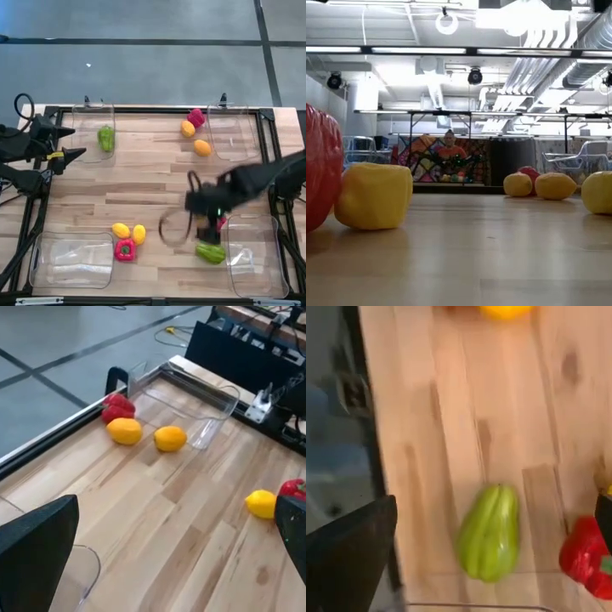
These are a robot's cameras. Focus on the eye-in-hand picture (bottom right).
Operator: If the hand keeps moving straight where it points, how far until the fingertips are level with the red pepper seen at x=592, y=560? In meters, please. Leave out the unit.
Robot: 0.094
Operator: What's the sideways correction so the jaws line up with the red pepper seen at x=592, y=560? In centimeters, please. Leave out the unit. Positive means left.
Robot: -8.9
